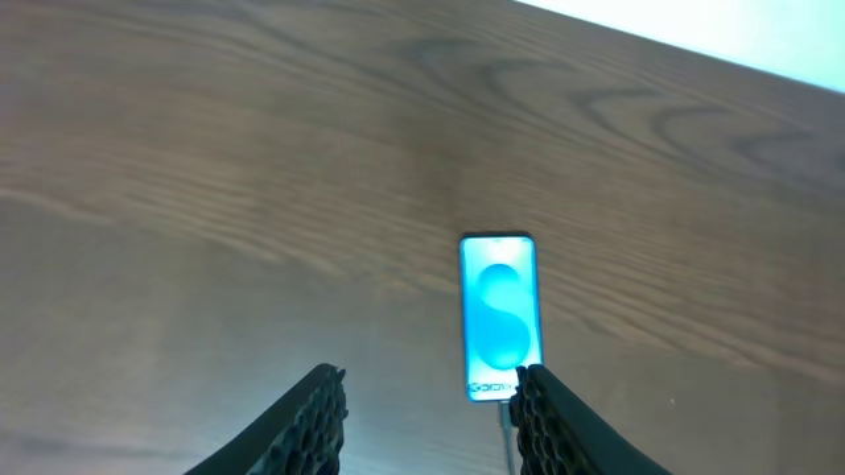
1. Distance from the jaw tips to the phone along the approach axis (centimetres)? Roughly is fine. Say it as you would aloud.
twenty-nine centimetres
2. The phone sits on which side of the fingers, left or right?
right
